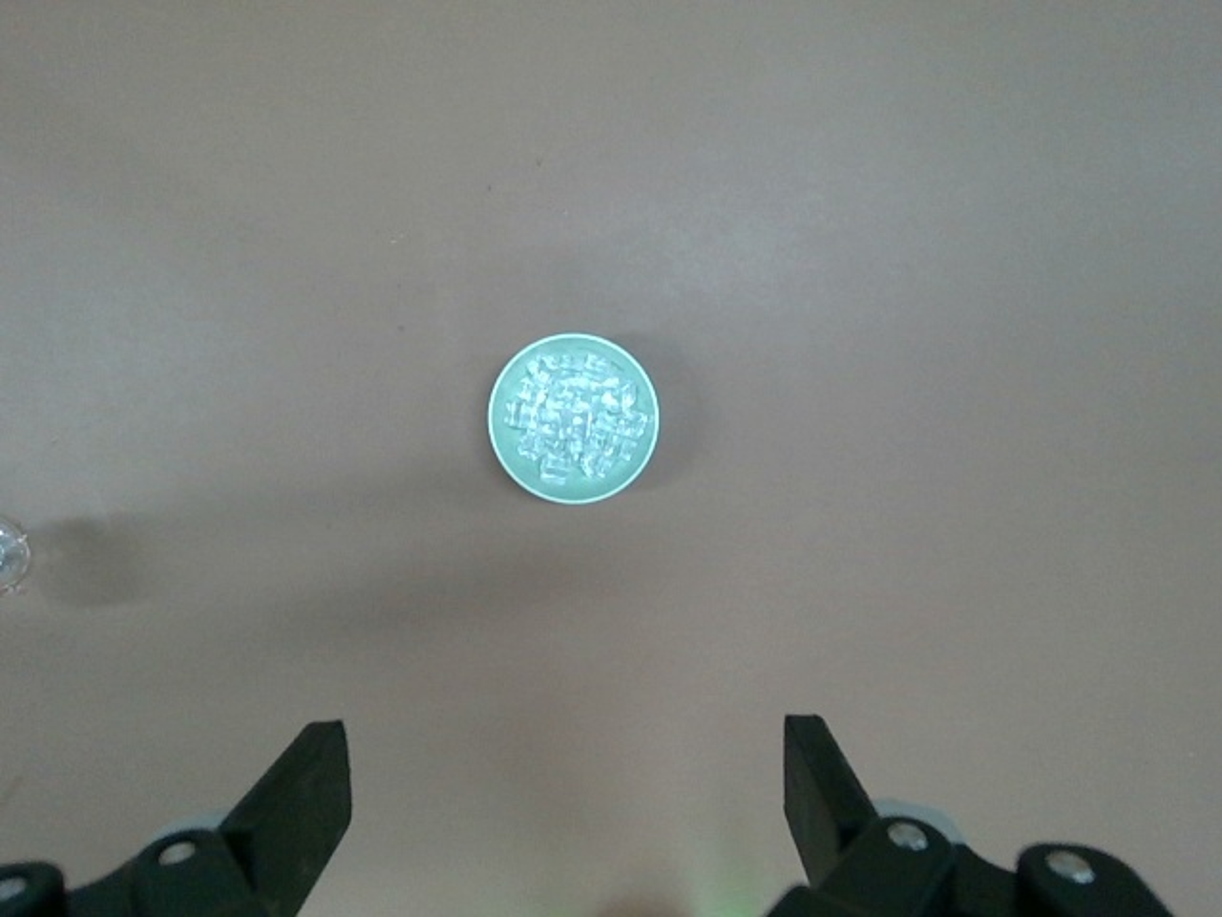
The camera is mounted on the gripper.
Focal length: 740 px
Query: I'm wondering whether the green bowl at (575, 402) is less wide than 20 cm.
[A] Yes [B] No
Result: [A] Yes
